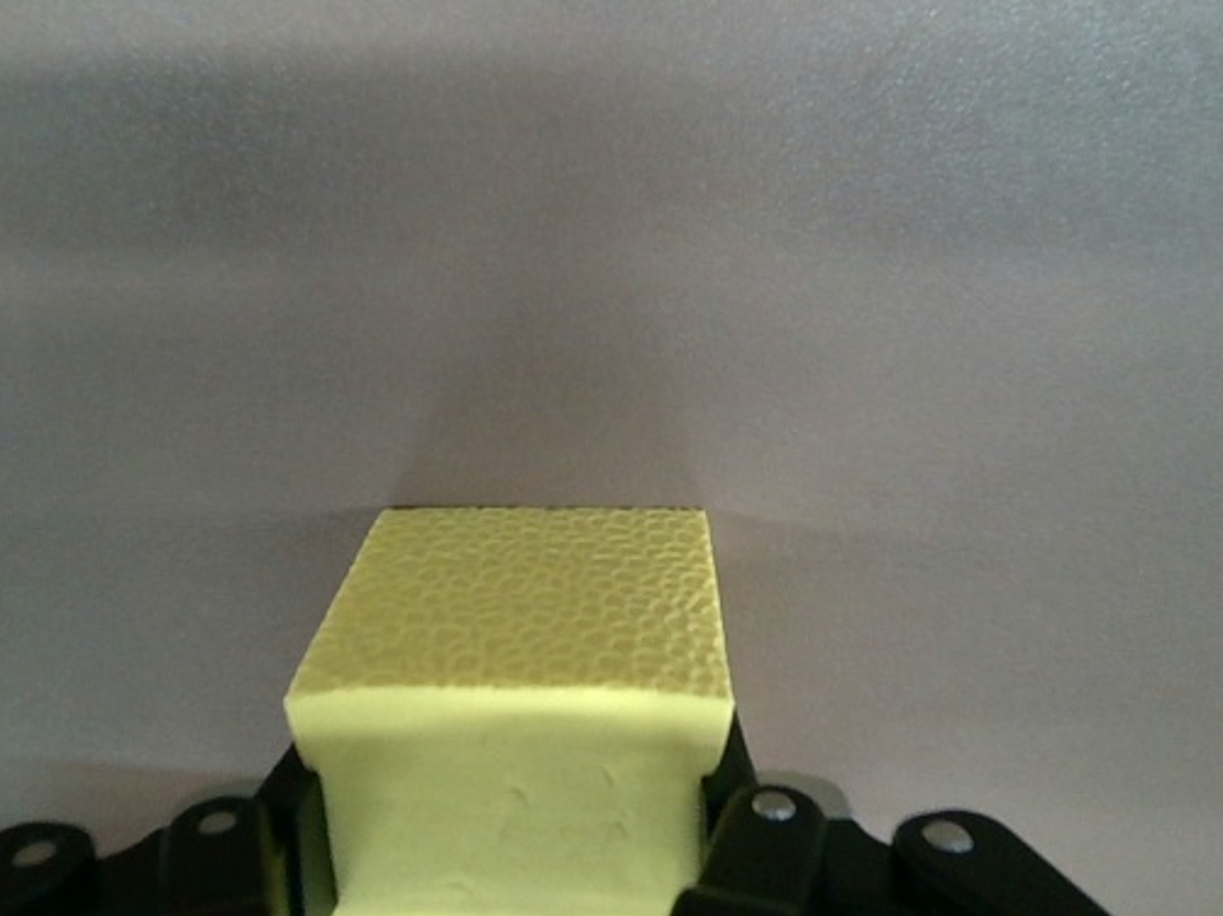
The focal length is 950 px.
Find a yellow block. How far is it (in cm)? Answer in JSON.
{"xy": [511, 704], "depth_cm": 12.3}
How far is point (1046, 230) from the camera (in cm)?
15.8
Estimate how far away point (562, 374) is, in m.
0.170
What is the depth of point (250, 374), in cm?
17.3
